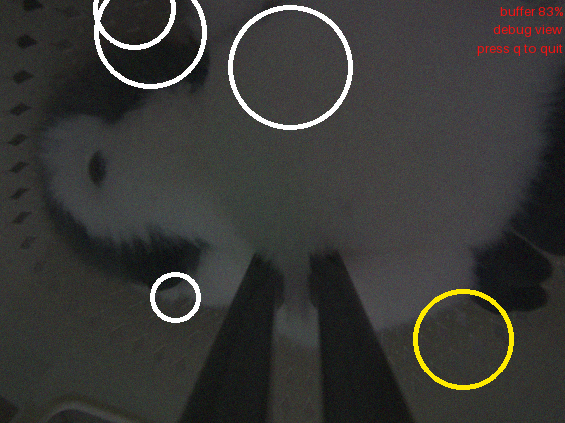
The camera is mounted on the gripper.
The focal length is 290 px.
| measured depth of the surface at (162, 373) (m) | 0.16 |
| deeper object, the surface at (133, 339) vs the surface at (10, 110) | surface at (133, 339) |
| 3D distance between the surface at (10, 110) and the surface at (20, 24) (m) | 0.03 |
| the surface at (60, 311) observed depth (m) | 0.15 |
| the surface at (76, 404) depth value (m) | 0.13 |
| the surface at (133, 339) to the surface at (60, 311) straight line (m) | 0.04 |
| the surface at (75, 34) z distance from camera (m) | 0.11 |
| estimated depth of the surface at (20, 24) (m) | 0.10 |
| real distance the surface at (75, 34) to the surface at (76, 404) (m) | 0.16 |
